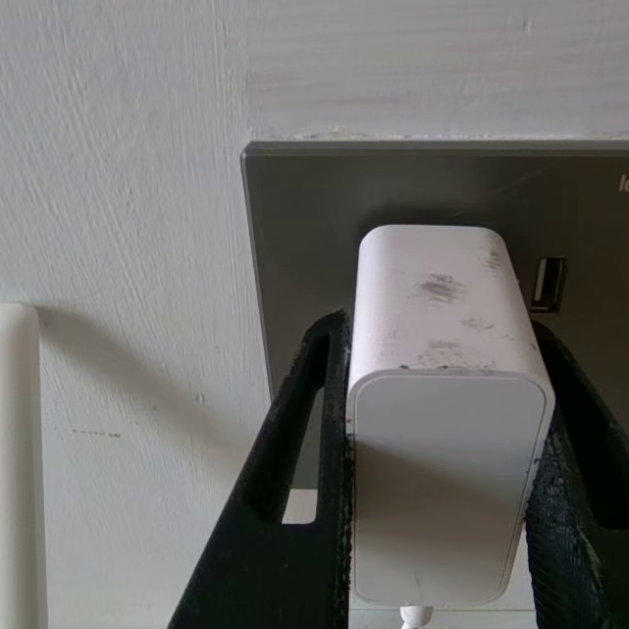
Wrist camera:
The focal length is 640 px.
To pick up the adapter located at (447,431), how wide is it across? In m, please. My estimate is 0.031 m.
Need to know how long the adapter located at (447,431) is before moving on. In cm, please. Around 7.4 cm, longest side.
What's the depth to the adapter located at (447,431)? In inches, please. Depth: 3.9 in.
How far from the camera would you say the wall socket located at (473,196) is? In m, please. The wall socket located at (473,196) sits about 0.122 m away.
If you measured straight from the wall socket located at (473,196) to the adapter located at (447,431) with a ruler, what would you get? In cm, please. About 4.9 cm, straight-line.
